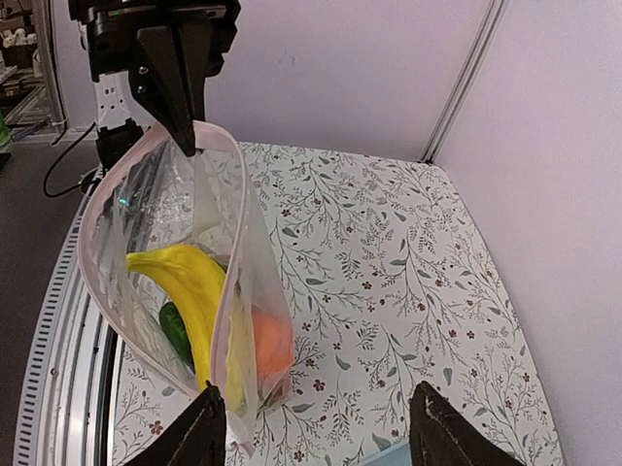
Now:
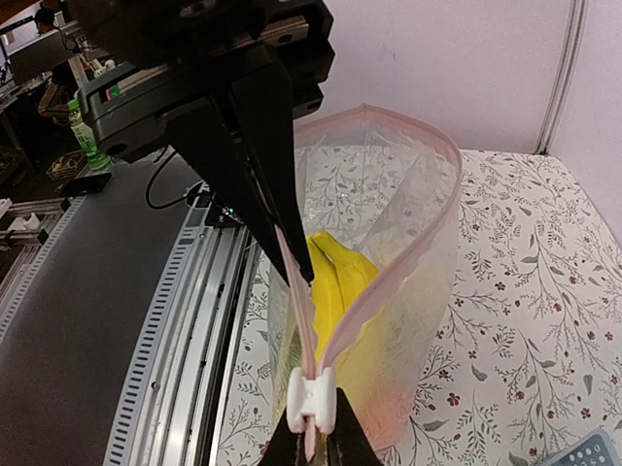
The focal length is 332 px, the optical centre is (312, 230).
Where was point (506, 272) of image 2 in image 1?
[374, 273]
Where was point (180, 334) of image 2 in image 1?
[74, 322]
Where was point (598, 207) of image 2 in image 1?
[474, 216]
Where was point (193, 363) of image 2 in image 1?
[87, 350]
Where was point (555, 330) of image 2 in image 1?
[417, 327]
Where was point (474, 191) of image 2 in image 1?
[353, 195]
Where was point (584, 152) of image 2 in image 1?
[466, 166]
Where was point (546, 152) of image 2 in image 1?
[431, 161]
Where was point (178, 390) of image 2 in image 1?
[75, 376]
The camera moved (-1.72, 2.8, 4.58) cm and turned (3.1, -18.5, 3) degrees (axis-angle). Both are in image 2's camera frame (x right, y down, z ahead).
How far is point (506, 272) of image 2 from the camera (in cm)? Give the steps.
Same point in image 1: (374, 273)
Lens distortion: too large to triangulate
Depth by eye ≈ 46.4 cm
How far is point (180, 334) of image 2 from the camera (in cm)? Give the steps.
Same point in image 1: (74, 322)
Lens distortion: too large to triangulate
Depth by eye ≈ 43.1 cm
